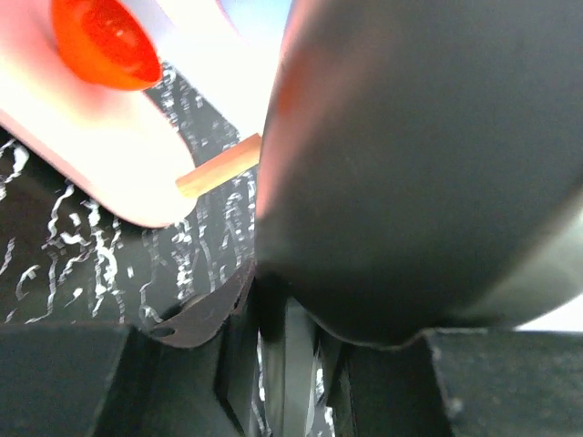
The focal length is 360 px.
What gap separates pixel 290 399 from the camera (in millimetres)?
105

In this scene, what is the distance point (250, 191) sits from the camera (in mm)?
679

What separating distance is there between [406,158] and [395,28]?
0.02m

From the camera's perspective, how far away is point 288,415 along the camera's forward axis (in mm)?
109

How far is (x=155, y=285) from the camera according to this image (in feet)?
1.20

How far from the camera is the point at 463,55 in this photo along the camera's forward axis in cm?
4.7

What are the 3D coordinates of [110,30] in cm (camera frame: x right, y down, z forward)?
(-18.6, -19.5, 35.8)

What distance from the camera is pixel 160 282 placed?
1.224ft

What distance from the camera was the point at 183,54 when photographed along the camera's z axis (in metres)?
0.60

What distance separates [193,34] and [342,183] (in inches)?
8.63

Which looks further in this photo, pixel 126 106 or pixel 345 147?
pixel 126 106

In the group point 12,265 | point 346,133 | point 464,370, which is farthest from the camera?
point 12,265

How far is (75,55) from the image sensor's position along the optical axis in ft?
1.04

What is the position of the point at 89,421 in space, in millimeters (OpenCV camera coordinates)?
(-18, 17, 30)

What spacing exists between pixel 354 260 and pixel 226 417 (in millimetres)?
44

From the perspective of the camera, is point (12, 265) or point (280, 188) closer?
point (280, 188)

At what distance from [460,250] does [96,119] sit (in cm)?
38.5

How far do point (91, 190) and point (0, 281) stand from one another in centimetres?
10.7

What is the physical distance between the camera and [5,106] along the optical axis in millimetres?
270

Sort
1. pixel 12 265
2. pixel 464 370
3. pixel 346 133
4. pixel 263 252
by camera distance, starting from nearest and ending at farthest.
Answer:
1. pixel 464 370
2. pixel 346 133
3. pixel 263 252
4. pixel 12 265

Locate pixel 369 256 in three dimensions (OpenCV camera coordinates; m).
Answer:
(0.013, 0.006, 0.061)

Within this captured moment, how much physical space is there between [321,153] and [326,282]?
0.083 feet

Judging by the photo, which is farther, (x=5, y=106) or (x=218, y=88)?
(x=218, y=88)
